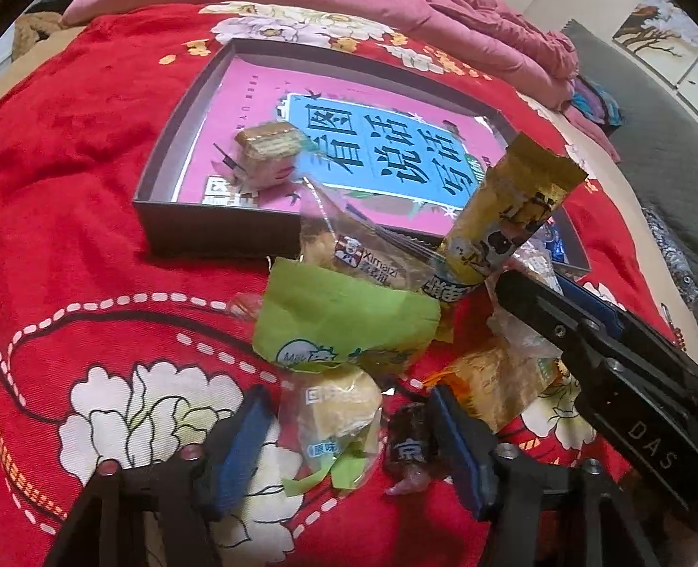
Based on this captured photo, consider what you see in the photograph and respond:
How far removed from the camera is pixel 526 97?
0.464 metres

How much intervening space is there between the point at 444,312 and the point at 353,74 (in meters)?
0.254

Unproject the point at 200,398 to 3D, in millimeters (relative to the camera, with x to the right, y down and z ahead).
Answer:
(-56, 42, 100)

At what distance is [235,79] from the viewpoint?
0.677ft

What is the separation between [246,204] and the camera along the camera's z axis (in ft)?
0.501

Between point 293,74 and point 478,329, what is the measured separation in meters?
0.264

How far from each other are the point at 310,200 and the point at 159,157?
88 mm

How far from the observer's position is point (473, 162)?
256 millimetres

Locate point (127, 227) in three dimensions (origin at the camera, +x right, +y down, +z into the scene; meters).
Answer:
(-0.109, -0.030, 0.123)

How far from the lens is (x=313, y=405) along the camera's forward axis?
99 millimetres

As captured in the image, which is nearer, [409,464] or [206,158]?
[409,464]

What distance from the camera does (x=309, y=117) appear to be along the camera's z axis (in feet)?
0.689

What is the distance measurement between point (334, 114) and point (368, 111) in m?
0.036

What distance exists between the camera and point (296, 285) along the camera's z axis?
0.275 ft

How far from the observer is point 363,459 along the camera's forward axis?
4.13 inches

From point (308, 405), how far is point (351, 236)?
59mm

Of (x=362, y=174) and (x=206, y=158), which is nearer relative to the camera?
(x=206, y=158)

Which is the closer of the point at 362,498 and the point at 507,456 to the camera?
the point at 507,456

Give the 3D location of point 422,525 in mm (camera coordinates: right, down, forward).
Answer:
(32, 102, 99)

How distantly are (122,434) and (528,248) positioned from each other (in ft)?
0.622

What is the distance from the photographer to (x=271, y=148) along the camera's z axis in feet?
0.467

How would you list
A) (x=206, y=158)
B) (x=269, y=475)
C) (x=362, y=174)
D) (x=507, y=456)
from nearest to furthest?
(x=507, y=456), (x=269, y=475), (x=206, y=158), (x=362, y=174)

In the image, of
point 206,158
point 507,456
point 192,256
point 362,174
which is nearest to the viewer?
point 507,456
